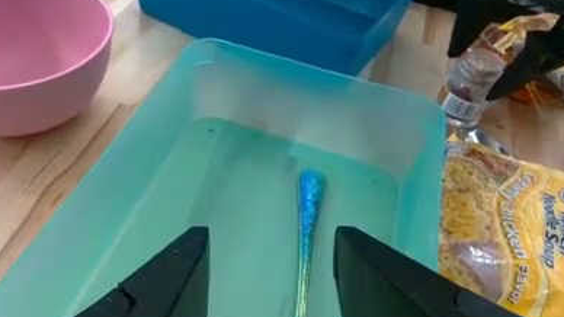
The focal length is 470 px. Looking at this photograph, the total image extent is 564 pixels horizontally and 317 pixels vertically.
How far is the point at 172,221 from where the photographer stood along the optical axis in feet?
1.009

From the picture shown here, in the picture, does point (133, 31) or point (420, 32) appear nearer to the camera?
point (133, 31)

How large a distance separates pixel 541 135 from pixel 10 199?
0.438 m

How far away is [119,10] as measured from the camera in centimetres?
48.1

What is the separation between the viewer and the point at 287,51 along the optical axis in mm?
419

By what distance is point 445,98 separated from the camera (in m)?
0.422

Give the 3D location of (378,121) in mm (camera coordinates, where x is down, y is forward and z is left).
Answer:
(-27, 353, -69)

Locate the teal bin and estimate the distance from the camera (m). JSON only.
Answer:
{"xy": [128, 231], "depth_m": 0.296}

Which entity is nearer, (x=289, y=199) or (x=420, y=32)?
(x=289, y=199)

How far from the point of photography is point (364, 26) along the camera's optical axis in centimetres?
52.9

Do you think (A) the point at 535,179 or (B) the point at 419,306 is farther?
(A) the point at 535,179

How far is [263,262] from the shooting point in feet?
0.980

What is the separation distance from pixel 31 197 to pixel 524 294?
308mm

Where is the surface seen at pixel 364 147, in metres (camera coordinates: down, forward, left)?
(-0.008, 0.371, -0.062)

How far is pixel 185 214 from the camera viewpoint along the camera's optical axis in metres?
0.313

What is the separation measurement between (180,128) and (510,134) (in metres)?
0.290

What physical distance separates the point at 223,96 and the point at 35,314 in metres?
0.208

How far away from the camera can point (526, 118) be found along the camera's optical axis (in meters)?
0.458
